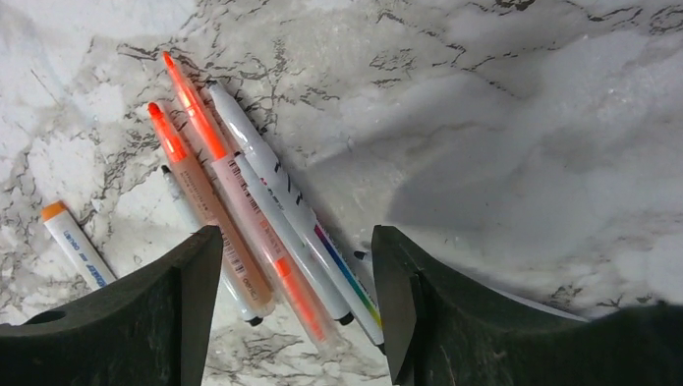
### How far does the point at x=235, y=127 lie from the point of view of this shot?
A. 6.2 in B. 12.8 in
A

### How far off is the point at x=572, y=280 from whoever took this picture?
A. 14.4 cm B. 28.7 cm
A

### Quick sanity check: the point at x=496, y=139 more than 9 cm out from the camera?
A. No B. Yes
B

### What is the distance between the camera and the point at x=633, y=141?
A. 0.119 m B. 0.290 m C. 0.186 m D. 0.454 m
A

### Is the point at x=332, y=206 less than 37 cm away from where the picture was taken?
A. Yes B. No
A

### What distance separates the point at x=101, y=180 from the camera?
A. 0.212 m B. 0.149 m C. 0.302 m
A

